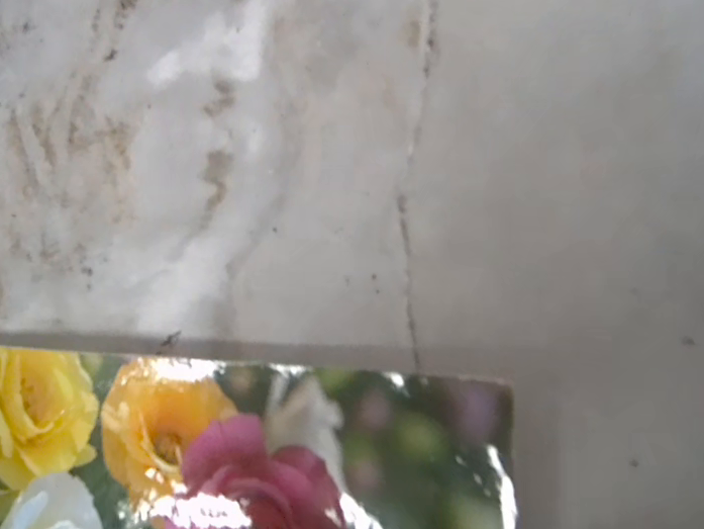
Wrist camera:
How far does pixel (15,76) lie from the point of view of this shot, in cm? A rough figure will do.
Somewhere near 14 centimeters.
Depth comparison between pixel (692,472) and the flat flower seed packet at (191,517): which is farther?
The flat flower seed packet at (191,517) is the more distant one.
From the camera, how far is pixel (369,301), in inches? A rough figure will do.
It's 5 inches away.
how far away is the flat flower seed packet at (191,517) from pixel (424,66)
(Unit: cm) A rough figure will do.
Looks like 8 centimeters.
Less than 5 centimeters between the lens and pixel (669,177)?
No
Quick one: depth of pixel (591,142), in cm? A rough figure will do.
11 centimeters.
